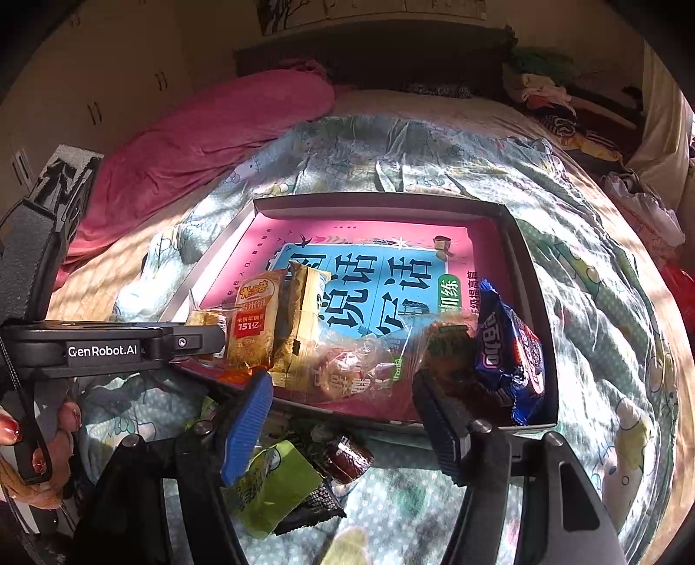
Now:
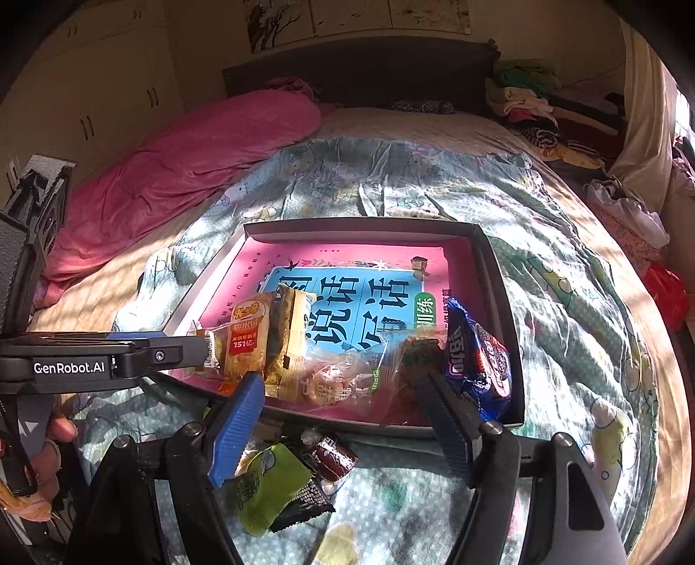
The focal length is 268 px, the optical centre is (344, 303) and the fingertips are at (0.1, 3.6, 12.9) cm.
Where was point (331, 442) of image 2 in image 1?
[344, 441]
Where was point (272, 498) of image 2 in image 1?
[276, 500]
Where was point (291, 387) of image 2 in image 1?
[300, 375]
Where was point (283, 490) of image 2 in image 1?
[290, 492]
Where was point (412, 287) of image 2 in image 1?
[435, 267]
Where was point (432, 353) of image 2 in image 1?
[462, 341]
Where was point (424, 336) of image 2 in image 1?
[451, 321]
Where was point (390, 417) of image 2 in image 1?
[411, 412]
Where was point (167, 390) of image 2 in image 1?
[168, 377]
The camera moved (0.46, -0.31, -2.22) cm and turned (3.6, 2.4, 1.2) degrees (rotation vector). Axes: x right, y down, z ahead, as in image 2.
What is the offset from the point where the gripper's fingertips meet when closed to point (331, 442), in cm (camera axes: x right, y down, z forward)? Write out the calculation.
Same point in image 1: (344, 441)
Lens distortion: too large to triangulate
Depth by eye ~ 15.1 cm
Right of the camera ~ -0.8 cm
Down from the camera ~ 8.7 cm
From the fingertips = (right, down, depth) - fingertips = (-0.8, 8.7, 15.1) - (0.1, 3.6, 12.9) = (-0.9, 5.1, 2.2) cm
Would closing now pinch that exact spot? no
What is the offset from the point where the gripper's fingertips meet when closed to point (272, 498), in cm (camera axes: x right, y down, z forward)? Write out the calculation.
Same point in image 1: (276, 500)
Lens distortion: significant, but it mostly cancels in the depth
Without the rotation = (276, 500) rotated by (-3.6, -2.4, -1.2) degrees = (265, 531)
Parallax in y = 531 - 498 = 33 px
Pixels from centre = 531 - 303 = 228 px
Depth = (focal length * move down - pixels from centre * move ahead) / parallax = (268 * (-0.31) - 228 * (-2.22)) / 33 = (-83.08 - (-506.16)) / 33 = 423.08 / 33 = 12.8 cm
Right of the camera ~ -4.4 cm
Down from the camera ~ 12.0 cm
From the fingertips = (right, down, depth) - fingertips = (-4.4, 12.0, 12.8) - (0.1, 3.6, 12.9) = (-4.5, 8.4, -0.1) cm
Would closing now pinch that exact spot? no
